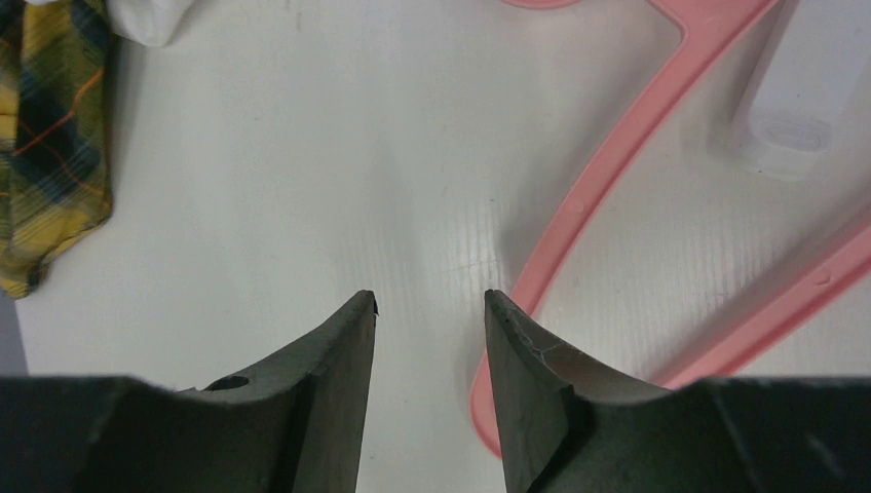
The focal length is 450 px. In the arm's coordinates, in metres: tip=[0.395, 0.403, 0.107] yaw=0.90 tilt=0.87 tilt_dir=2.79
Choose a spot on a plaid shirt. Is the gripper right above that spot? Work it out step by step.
Plaid shirt: pixel (55, 35)
Spot straight below the gripper: (493, 267)
Error right in the image ≈ -0.257 m
Error up in the image ≈ 0.138 m
Image right, in the arm's axes = (cos(yaw), sin(yaw)) = (cos(0.90), sin(0.90)) = (0.622, 0.783)
Image up, in the arm's axes = (-sin(yaw), cos(yaw)) = (-0.783, 0.622)
Move = error right × image right + error up × image up = -0.257 × (0.622, 0.783) + 0.138 × (-0.783, 0.622) = (-0.268, -0.115) m
New position = tip + move = (0.395, 0.403) + (-0.268, -0.115) = (0.127, 0.288) m
Length of the move = √((-0.268)² + (-0.115)²) = 0.292 m
Lined up (within 0.02 m)? 0.292 ≥ 0.02, so no
